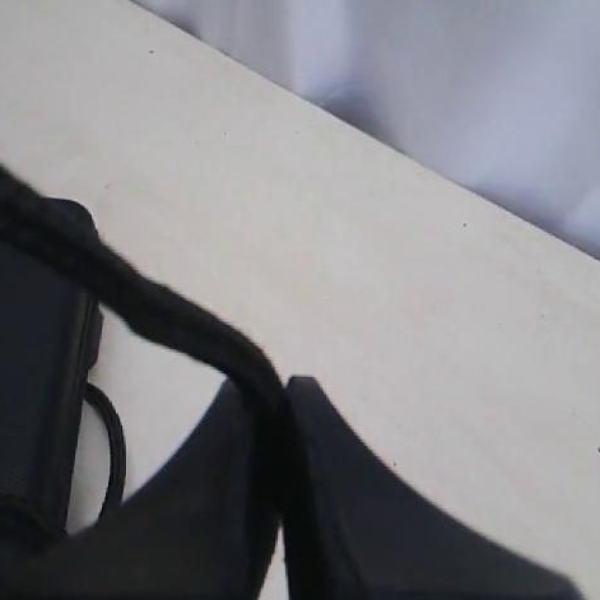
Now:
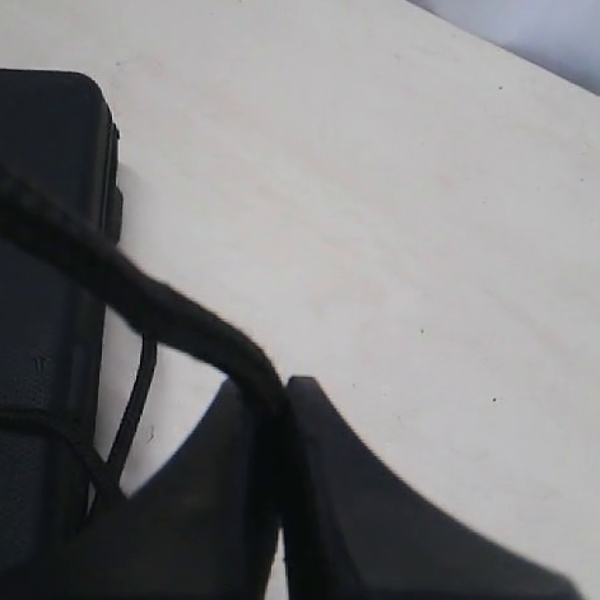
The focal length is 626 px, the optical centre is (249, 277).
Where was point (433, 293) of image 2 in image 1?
[407, 424]
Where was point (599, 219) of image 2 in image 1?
[561, 355]
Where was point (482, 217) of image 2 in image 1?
[451, 348]
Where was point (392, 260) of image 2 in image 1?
[367, 389]
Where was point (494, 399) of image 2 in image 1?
hidden
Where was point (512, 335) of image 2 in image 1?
[484, 470]
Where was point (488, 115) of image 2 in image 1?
[455, 250]
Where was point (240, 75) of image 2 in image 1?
[223, 202]
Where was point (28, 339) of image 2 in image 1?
[3, 473]
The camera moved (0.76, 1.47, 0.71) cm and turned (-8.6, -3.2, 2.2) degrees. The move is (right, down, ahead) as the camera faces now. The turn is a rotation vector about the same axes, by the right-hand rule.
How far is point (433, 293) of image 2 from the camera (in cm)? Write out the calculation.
Match in image 1: (407, 424)
Lens distortion: small
Corrected for the turn = (407, 424) rotated by (8.6, 3.2, -2.2) degrees = (444, 322)
Disparity in y = 322 − 293 = 29 px
Pixels from centre = 322 − 277 = 45 px
Depth = (focal length × move down − pixels from centre × move ahead) ÷ disparity = (626 × 1.47 − 45 × 0.71) ÷ 29 = (920.22 − 31.95) ÷ 29 = 888.27 ÷ 29 = 30.6 cm
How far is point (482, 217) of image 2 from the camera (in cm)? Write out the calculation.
Match in image 1: (451, 348)
Lens distortion: small
Corrected for the turn = (451, 348) rotated by (8.6, 3.2, -2.2) degrees = (490, 246)
Disparity in y = 246 − 217 = 29 px
Pixels from centre = 246 − 277 = -31 px
Depth = (focal length × move down − pixels from centre × move ahead) ÷ disparity = (626 × 1.47 − (-31) × 0.71) ÷ 29 = (920.22 − (-22.01)) ÷ 29 = 942.23 ÷ 29 = 32.5 cm
